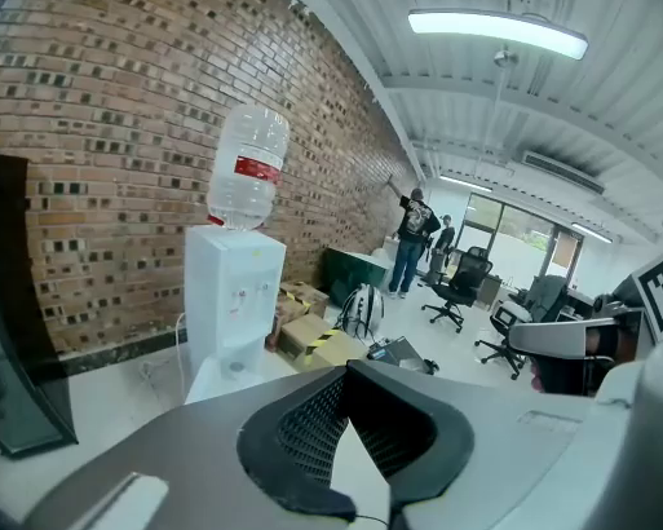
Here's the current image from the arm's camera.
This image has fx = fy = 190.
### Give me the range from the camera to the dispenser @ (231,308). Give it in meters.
About 0.628 m.

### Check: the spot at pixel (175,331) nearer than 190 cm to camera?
yep

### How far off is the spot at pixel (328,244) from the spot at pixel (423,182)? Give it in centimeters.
Straight line: 383.6 cm.

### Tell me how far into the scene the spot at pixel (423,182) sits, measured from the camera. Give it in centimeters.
446.1 cm from the camera.

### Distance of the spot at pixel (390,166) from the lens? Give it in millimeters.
2678 mm.

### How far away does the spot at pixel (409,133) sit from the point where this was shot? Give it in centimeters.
Depth: 296.9 cm.

